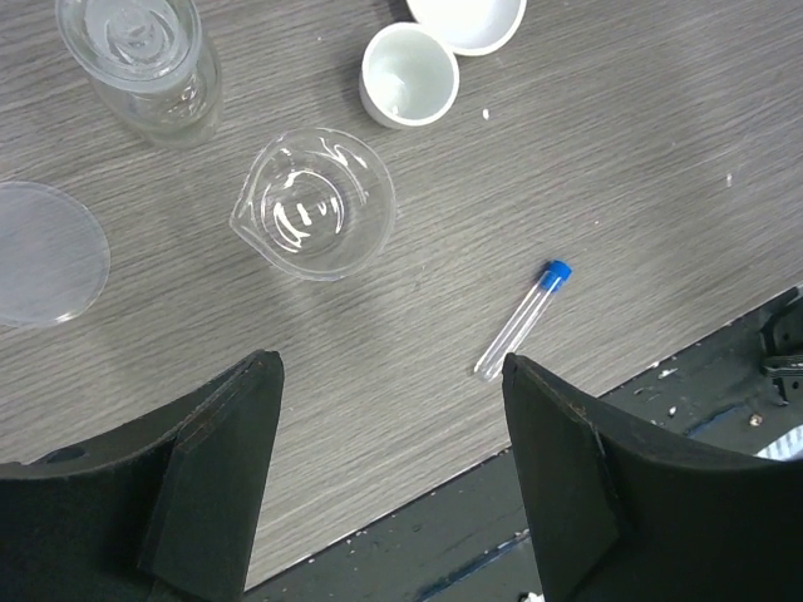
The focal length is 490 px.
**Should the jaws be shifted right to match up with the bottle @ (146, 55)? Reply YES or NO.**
NO

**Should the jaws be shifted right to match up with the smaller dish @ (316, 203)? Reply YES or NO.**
NO

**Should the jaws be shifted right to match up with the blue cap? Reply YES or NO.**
YES

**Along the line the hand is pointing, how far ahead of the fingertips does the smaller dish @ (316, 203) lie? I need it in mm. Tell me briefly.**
Roughly 118 millimeters ahead of the tips.

